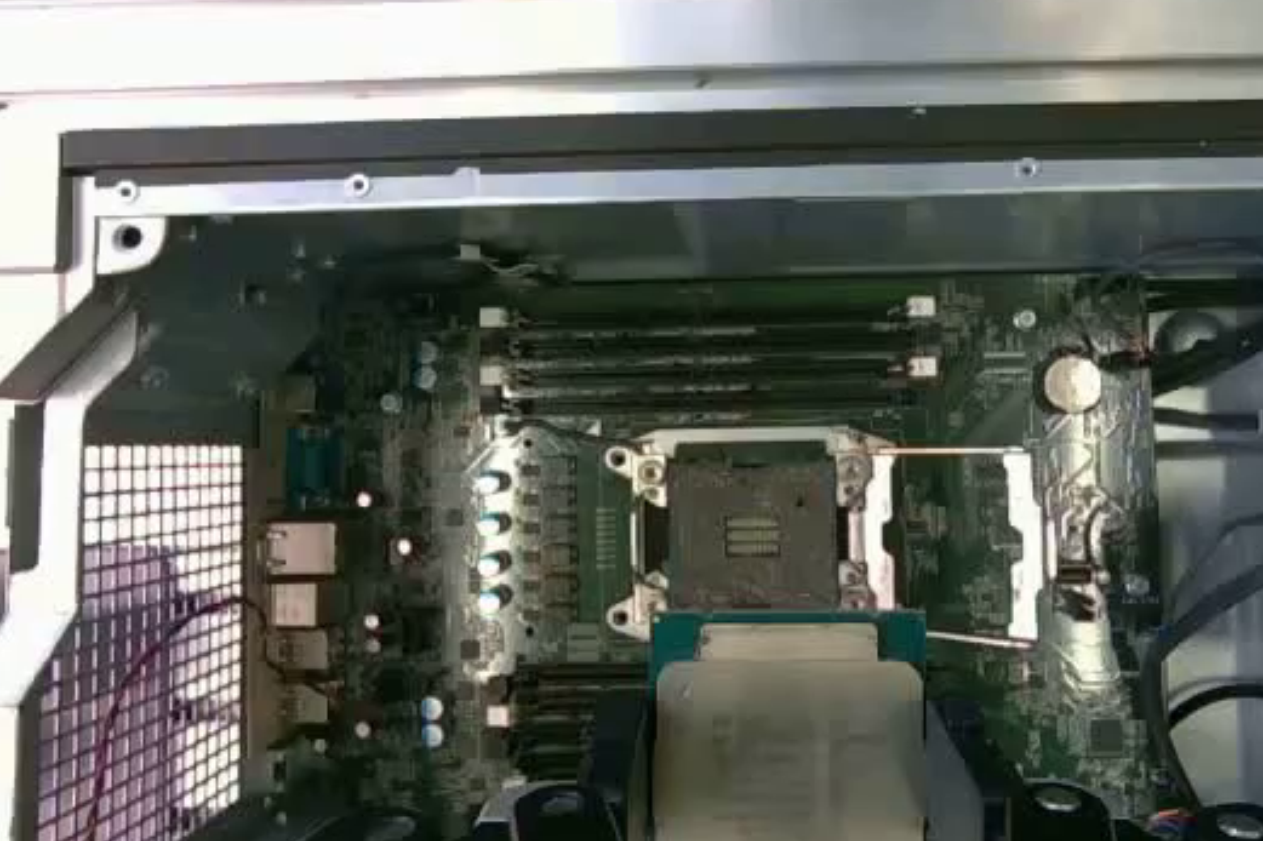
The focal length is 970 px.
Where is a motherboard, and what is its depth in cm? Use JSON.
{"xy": [534, 461], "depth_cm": 34.2}
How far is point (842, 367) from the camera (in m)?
0.341
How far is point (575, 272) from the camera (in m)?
0.346
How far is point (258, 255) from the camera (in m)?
0.262
